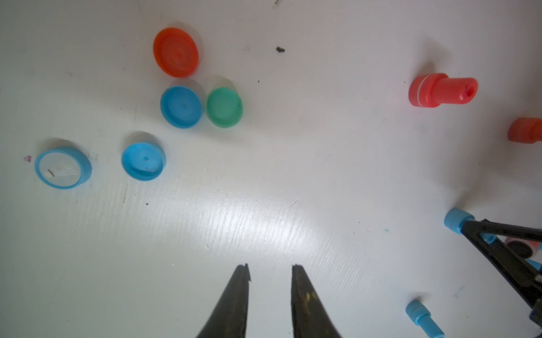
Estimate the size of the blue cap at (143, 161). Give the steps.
Real size ≈ 2.7 cm
Opposite edges: (143, 142), (143, 180)
Size in the image = 180 − 142 = 38 px
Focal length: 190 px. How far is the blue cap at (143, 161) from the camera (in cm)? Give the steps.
Depth = focal length × real size ÷ size in the image = 190 × 2.7 ÷ 38 = 13.5 cm
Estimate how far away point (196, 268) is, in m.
0.175
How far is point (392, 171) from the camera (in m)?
0.194
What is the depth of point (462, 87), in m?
0.139
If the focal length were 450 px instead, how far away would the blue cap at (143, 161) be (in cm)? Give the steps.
Depth = focal length × real size ÷ size in the image = 450 × 2.7 ÷ 38 = 32.0 cm
